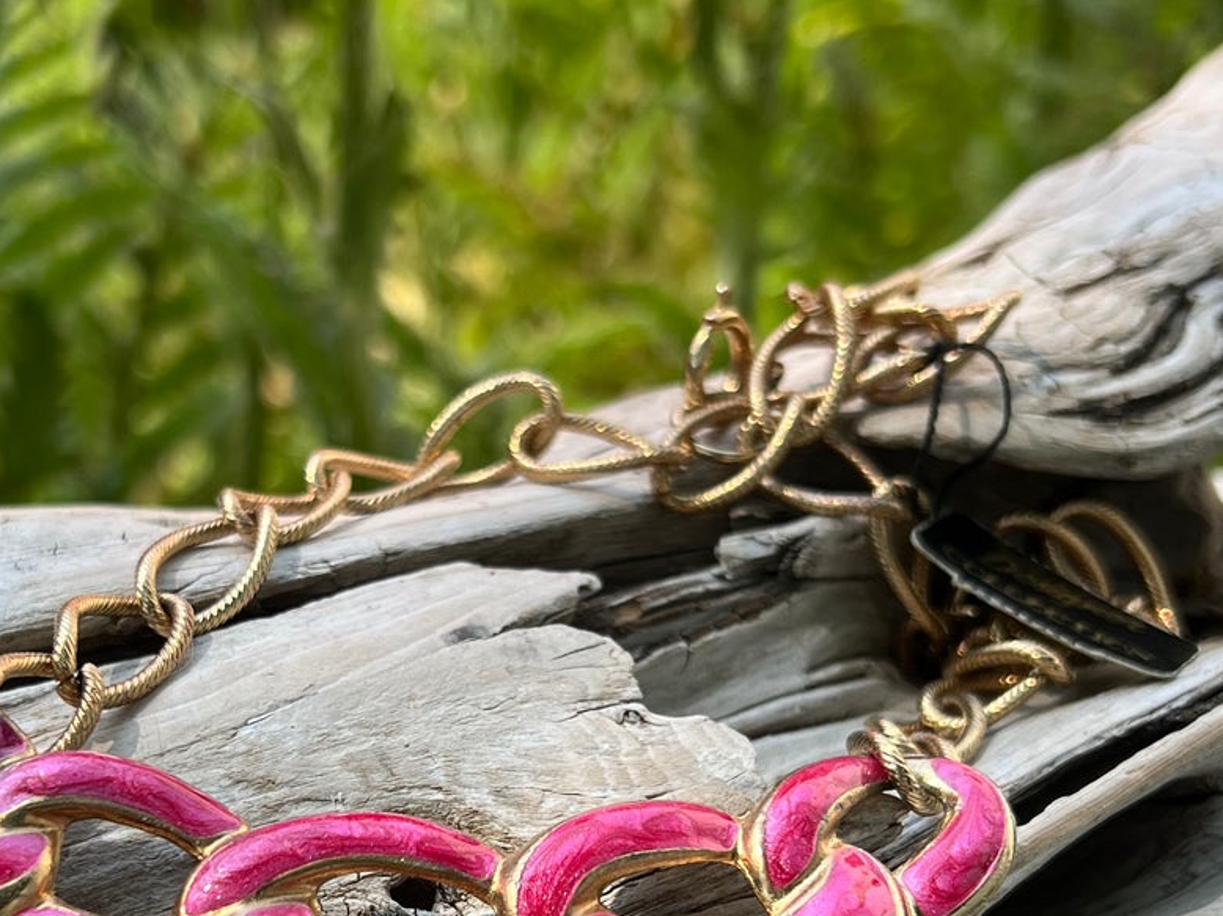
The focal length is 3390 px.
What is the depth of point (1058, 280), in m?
0.506
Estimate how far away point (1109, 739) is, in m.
0.454
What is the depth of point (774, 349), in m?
0.499
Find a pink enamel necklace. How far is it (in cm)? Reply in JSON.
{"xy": [549, 896], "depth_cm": 41.4}
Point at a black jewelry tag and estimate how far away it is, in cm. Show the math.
Location: (1046, 599)
Edges: (915, 530), (1179, 668)
Apparent size = √((1179 − 915)² + (668 − 530)²) = 298 px
Real size ≈ 4.1 cm
Distance from the camera = focal length × real size ÷ apparent size = 3390 × 4.1 ÷ 298 = 46.6 cm
